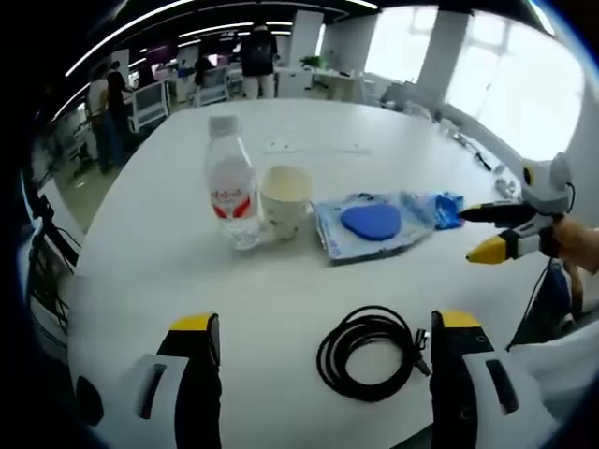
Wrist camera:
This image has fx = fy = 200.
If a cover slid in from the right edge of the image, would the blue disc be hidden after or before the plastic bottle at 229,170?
Before

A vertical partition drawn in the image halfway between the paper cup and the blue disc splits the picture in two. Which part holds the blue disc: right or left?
Right

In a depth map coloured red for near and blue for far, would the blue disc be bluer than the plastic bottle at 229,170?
Yes

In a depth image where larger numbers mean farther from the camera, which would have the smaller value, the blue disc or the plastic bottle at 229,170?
The plastic bottle

